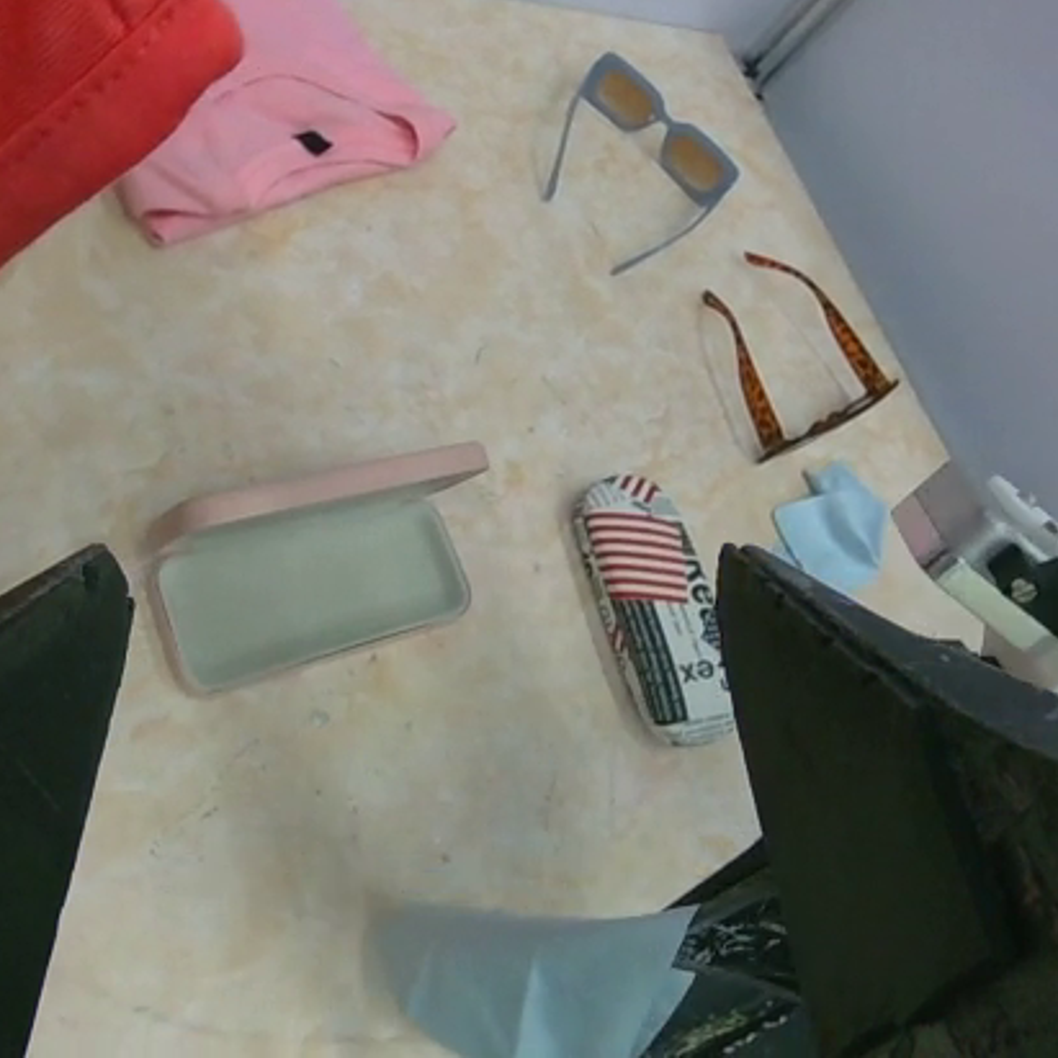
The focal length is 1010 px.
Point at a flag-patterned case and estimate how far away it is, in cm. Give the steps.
Location: (657, 608)
Edges: (614, 474), (699, 742)
Apparent size = sqrt((699 - 614)^2 + (742 - 474)^2) = 281 px
Real size: about 15.8 cm
Distance = focal length * real size / apparent size = 1010 * 15.8 / 281 = 56.8 cm
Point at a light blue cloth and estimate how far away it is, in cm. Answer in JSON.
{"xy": [534, 982], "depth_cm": 34.7}
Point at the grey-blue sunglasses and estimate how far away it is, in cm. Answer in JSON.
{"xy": [698, 158], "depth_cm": 80.2}
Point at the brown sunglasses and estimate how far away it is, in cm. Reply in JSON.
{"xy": [768, 418], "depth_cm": 69.8}
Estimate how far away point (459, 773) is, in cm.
50.5
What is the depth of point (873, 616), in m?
0.112
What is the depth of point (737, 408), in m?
0.727
